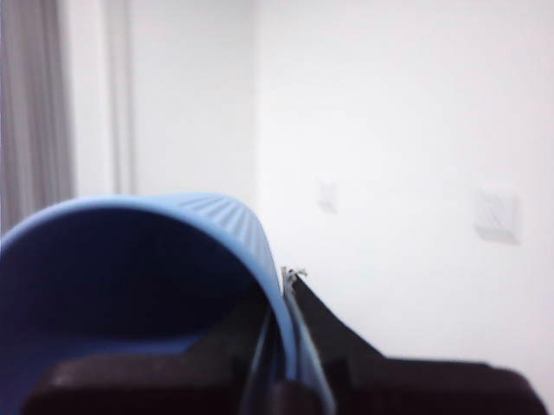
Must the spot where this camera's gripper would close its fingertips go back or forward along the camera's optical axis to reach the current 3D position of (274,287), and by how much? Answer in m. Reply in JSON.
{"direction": "back", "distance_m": 0.029}

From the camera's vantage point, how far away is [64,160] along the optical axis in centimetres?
114.1

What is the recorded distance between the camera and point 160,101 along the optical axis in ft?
3.902

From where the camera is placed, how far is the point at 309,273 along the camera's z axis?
1242 millimetres

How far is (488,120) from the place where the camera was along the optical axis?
78.1 centimetres

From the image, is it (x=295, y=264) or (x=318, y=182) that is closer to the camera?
(x=318, y=182)

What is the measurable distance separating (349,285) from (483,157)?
1.682ft

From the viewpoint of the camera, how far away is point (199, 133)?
126.0 cm

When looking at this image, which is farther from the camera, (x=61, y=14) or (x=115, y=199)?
(x=61, y=14)

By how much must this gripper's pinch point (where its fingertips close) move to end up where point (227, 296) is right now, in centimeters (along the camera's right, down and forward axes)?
(-2.9, 1.6, 7.3)

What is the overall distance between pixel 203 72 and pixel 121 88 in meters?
0.252

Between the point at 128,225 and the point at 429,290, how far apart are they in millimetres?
883

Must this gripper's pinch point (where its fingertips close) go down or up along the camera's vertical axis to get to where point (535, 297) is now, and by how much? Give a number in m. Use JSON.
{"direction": "down", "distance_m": 0.140}

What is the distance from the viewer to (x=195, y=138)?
4.128 feet

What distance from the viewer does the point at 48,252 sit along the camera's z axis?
12.1cm

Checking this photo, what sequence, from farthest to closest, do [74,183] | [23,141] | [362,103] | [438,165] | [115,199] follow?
[74,183] > [23,141] > [362,103] > [438,165] > [115,199]

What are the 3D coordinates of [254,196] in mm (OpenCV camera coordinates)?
(-105, -34, 1369)

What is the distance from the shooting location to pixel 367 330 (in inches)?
42.66

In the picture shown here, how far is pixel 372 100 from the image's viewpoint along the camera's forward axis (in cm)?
99.8

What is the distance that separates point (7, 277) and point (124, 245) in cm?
5.2

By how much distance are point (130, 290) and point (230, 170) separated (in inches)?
46.19

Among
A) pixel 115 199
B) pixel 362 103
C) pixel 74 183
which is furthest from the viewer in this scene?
pixel 74 183

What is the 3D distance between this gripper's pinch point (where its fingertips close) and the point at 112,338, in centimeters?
7.3

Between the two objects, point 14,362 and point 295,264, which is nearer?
point 14,362

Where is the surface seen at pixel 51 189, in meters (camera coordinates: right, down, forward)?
(-0.675, -0.048, 1.141)

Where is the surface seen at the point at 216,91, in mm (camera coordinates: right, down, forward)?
(-216, -371, 1258)

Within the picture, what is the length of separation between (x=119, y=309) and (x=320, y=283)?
108.8 centimetres
